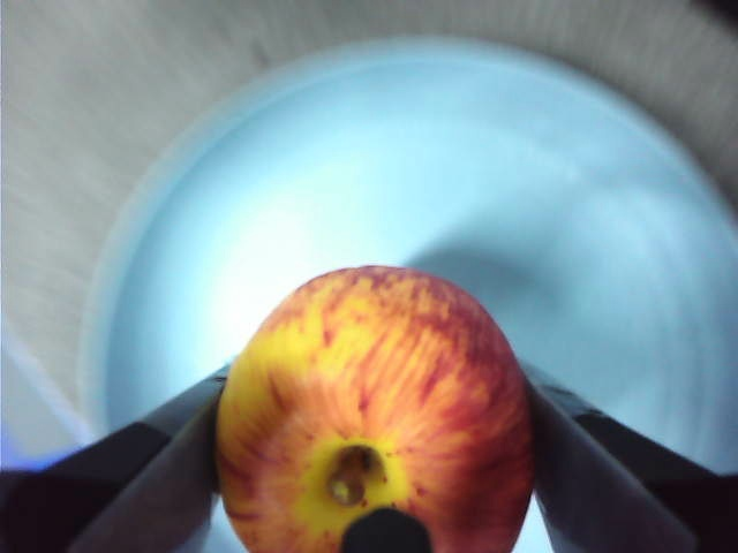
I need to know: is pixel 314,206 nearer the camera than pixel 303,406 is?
No.
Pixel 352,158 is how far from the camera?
That's 0.177 meters.
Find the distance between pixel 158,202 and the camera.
0.178 meters or so.
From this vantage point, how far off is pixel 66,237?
Approximately 0.207 meters.
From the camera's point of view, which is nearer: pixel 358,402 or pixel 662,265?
Pixel 358,402, I think.
